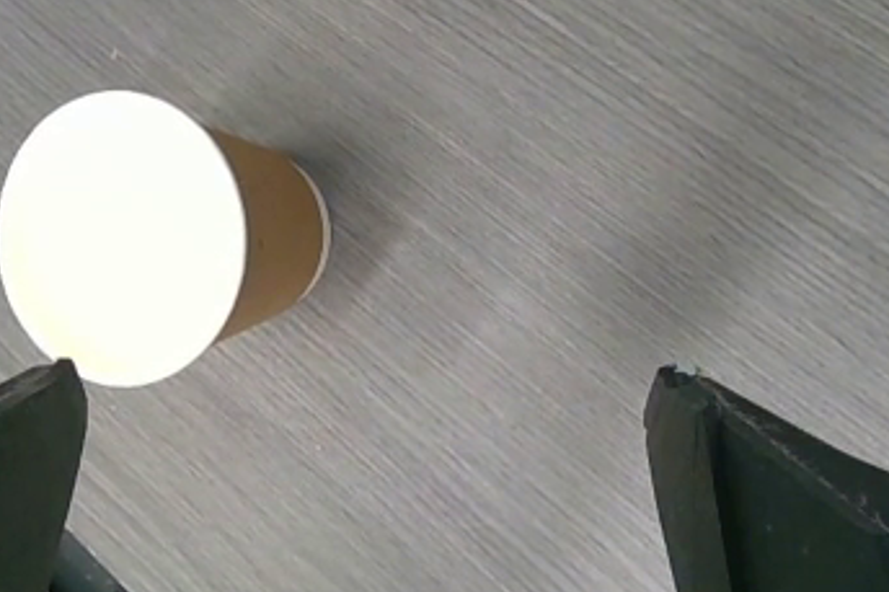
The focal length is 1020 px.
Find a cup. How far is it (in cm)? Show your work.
Location: (158, 233)
Endpoints: (78, 100), (218, 342)
Apparent span = √((218 - 78)² + (342 - 100)²) = 280 px
Physical span ≈ 8.5 cm
Distance from the camera = focal length · physical span / apparent span = 1020 · 8.5 / 280 = 31.0 cm
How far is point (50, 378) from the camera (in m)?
0.137
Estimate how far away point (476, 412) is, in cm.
36.0
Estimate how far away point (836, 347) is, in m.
0.316
